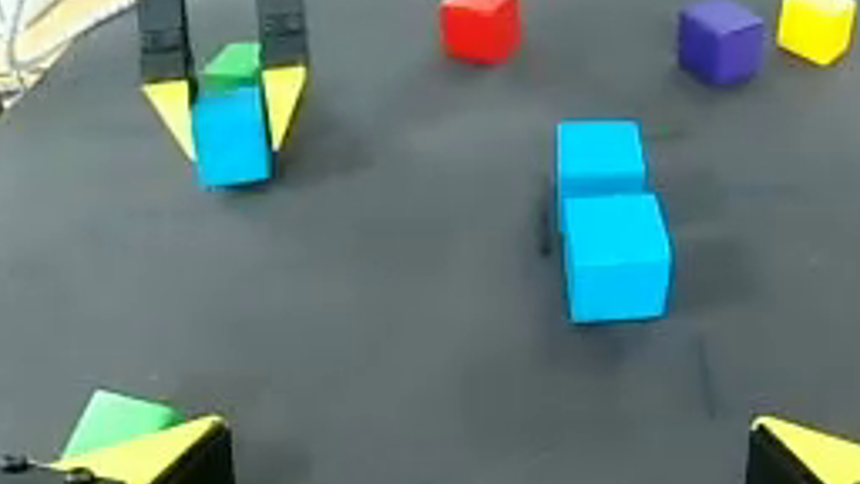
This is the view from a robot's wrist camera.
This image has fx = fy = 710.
- If the purple cube @ (x=720, y=35) and the blue cube @ (x=616, y=253) were slid sideways until both sat on one line of sight from the camera, which would block the view of the other, the blue cube @ (x=616, y=253) or the purple cube @ (x=720, y=35)?
- The blue cube.
- To stretch a string straight from the camera to one object, which needs the longer string, the purple cube @ (x=720, y=35) or the blue cube @ (x=616, y=253)?
- The purple cube.
- If the purple cube @ (x=720, y=35) were nudged slightly to the right in the image, would the gap between it and the red cube @ (x=482, y=28) in the photo shrink?
- No.
- If I want a cropped picture showing the purple cube @ (x=720, y=35) without the red cube @ (x=482, y=28), should I cut from the right or left side?
- Left.
